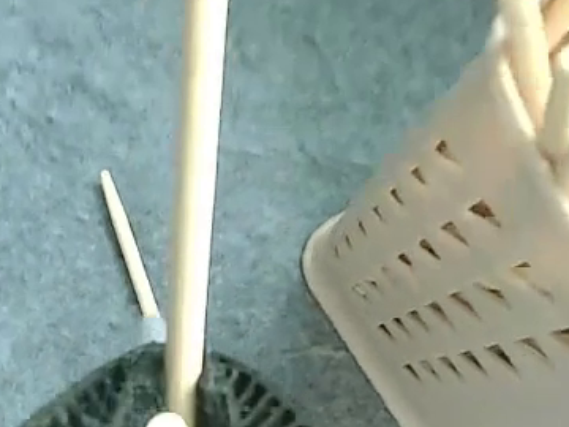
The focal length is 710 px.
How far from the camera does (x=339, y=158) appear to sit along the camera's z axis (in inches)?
11.63

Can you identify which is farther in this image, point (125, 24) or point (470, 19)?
point (470, 19)

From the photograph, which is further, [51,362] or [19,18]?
[19,18]

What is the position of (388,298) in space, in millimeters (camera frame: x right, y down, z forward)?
(32, 26, 224)

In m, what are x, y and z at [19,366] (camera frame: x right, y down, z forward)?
(-0.094, 0.054, 0.247)

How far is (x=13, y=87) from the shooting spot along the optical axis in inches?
10.81

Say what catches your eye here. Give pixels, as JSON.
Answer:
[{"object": "chopstick", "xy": [203, 89]}]

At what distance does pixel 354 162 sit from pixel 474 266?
131 millimetres

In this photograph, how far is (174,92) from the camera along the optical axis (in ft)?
0.95

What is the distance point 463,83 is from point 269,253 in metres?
0.14

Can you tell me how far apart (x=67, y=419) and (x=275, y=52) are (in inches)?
8.88

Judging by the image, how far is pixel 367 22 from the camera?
31.5 cm

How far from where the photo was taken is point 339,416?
0.873ft

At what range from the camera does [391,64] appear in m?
0.31

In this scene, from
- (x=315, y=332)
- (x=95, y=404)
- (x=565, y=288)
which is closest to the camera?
(x=95, y=404)

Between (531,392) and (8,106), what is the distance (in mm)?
210

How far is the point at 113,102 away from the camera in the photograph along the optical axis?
28.2cm

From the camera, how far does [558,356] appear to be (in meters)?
0.16
